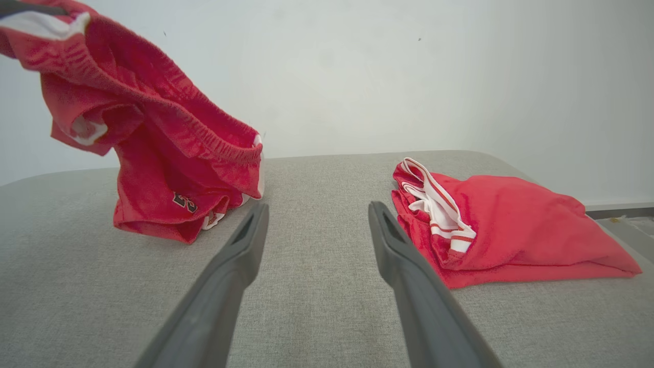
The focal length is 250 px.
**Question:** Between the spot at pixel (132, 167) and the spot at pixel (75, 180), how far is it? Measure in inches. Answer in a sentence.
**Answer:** The actual distance between the spot at pixel (75, 180) and the spot at pixel (132, 167) is close to 13.8in.

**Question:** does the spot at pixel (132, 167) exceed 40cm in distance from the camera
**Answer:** No

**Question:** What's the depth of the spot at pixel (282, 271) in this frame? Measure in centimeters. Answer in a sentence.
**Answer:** The distance between the lens and the spot at pixel (282, 271) is 23.5cm.

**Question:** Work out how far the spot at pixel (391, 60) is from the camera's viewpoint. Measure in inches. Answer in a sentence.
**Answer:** The distance between the lens and the spot at pixel (391, 60) is 22.4in.

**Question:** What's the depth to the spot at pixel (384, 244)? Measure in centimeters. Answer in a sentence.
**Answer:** The spot at pixel (384, 244) has a depth from the camera of 8.5cm.

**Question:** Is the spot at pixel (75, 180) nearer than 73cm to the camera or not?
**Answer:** Yes

